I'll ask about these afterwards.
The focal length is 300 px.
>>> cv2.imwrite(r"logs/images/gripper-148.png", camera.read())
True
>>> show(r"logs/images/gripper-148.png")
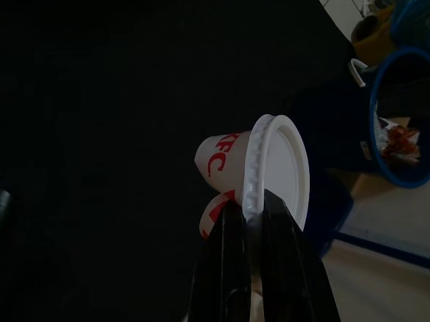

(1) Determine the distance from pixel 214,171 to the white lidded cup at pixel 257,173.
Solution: distance from pixel 214,171 to the white lidded cup at pixel 257,173 is roughly 2.9 cm
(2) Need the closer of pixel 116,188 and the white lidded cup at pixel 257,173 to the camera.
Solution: From the camera's viewpoint, the closer of pixel 116,188 and the white lidded cup at pixel 257,173 is the white lidded cup at pixel 257,173.
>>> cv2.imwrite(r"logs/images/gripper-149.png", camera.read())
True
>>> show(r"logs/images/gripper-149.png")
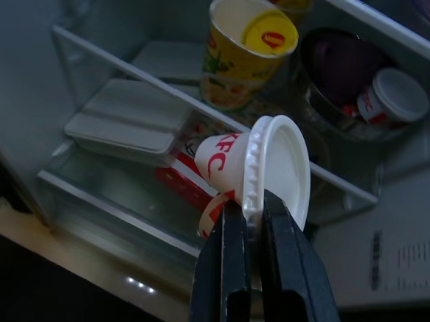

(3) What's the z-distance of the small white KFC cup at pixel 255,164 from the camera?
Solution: The small white KFC cup at pixel 255,164 sits 9.4 cm from the camera.
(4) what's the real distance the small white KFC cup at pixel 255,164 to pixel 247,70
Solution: Measured in 3D, the distance from the small white KFC cup at pixel 255,164 to pixel 247,70 is 22.6 cm.
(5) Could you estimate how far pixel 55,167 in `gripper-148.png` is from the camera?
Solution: The camera sees pixel 55,167 in `gripper-148.png` at a depth of 44.2 cm.
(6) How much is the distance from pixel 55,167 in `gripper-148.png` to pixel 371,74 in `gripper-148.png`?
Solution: The real-world distance between pixel 55,167 in `gripper-148.png` and pixel 371,74 in `gripper-148.png` is approximately 55.8 cm.
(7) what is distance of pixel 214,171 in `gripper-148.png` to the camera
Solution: Pixel 214,171 in `gripper-148.png` lies at roughly 11.7 cm from the camera.
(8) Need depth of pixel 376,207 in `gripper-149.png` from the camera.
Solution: Seen from the camera, pixel 376,207 in `gripper-149.png` lies at a depth of 30.8 cm.
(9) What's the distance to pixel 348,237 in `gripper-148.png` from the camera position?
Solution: Pixel 348,237 in `gripper-148.png` sits 72.0 cm from the camera.
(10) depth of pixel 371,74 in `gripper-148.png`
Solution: Relative to the camera, pixel 371,74 in `gripper-148.png` sits at a depth of 53.7 cm.
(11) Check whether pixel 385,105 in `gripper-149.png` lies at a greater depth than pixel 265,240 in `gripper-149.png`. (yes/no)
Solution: Yes.
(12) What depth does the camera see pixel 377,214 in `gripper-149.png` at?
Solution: The distance from the camera to pixel 377,214 in `gripper-149.png` is 30.2 cm.
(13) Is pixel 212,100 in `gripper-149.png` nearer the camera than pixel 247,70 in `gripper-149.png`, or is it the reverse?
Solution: Between pixel 247,70 in `gripper-149.png` and pixel 212,100 in `gripper-149.png`, the nearer to the camera turns out to be pixel 247,70 in `gripper-149.png`.
